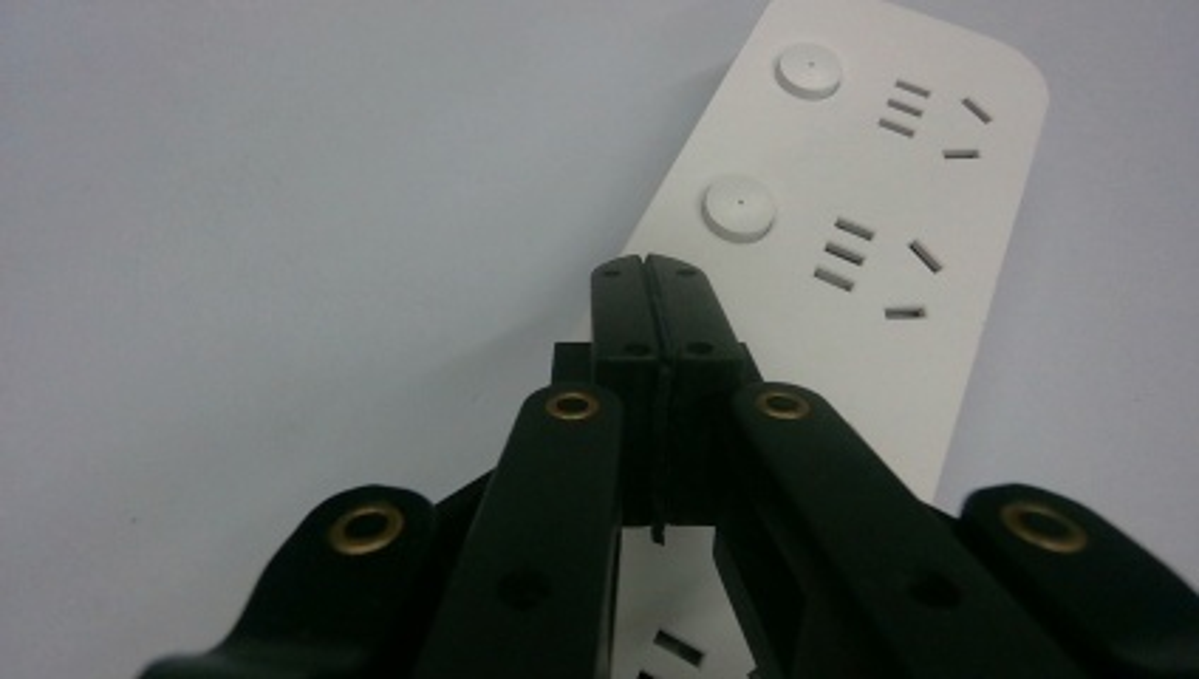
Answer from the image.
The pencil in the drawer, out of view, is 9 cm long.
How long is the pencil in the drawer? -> 9 cm
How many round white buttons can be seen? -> Two
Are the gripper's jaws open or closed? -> Closed
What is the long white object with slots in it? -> It is a power strip.
From where this photo was taken, how far away is the switch button at (739, 210)? Roughly is fine. Tell me briefly. -> About 12 cm from the camera.
